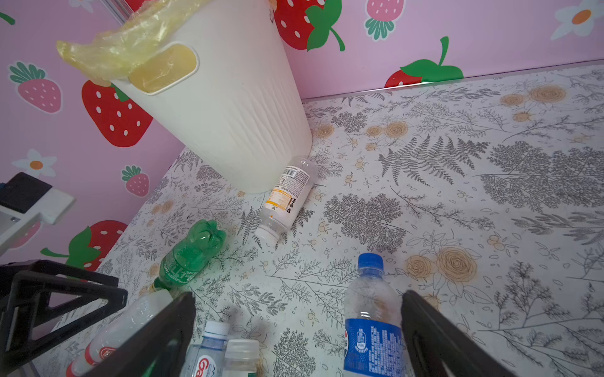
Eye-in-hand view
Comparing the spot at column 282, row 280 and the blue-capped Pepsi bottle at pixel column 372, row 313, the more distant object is the spot at column 282, row 280.
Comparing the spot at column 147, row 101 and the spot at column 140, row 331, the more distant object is the spot at column 147, row 101.
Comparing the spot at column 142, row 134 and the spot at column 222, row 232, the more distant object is the spot at column 142, row 134.
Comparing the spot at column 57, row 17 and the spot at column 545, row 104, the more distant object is the spot at column 57, row 17.
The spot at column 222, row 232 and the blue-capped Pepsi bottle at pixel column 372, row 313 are 28 cm apart.
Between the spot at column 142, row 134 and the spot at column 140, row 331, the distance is 75 cm.
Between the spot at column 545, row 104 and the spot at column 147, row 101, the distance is 57 cm.
